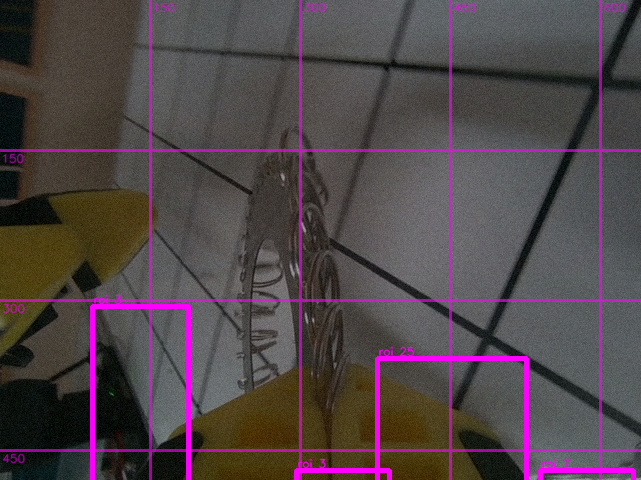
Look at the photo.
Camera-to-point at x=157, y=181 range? Approx. 0.461 m
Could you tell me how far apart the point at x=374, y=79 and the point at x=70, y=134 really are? Approx. 0.595 m
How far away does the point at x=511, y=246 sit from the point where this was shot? Approx. 0.154 m
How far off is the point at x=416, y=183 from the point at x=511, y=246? Approx. 0.055 m
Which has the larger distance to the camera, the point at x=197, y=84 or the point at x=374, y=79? The point at x=197, y=84
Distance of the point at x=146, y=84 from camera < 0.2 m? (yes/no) No
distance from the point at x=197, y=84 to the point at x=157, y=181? Approx. 0.131 m
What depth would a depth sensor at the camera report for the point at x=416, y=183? Approx. 0.189 m
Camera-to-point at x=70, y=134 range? Approx. 0.621 m
